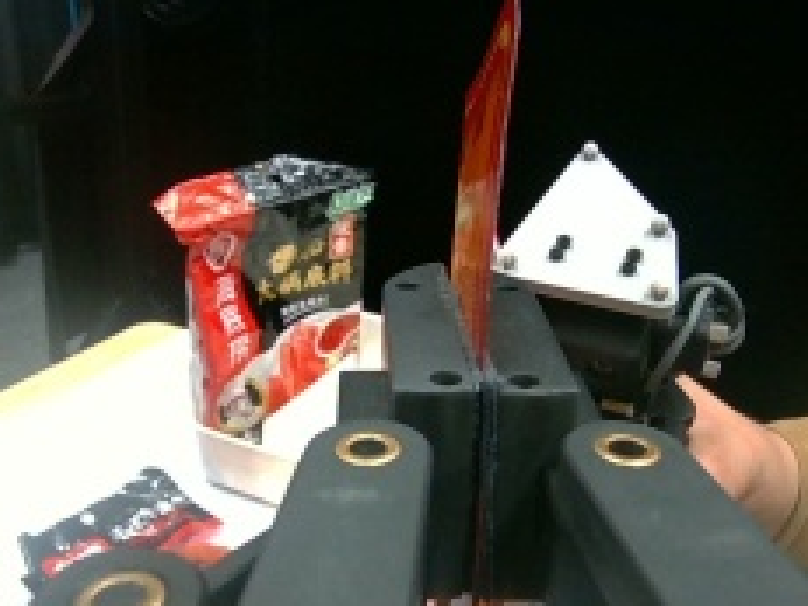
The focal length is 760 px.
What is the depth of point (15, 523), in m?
0.471
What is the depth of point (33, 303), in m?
2.328
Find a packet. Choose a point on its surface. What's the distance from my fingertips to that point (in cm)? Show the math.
Where the fingertips would meet: at (435, 328), depth ≈ 10.8 cm
Packet: at (264, 218), depth ≈ 46.0 cm
Ahead = object depth − fingertip depth = 46.0 − 10.8 = 35.2 cm
Right of the fingertips ≈ -8.8 cm
Down from the fingertips ≈ -8.2 cm
Straight-line distance = √(ahead² + right² + down²) = √(35.2² + (-8.8)² + (-8.2)²) = 37.2 cm
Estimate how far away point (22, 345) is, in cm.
207.0
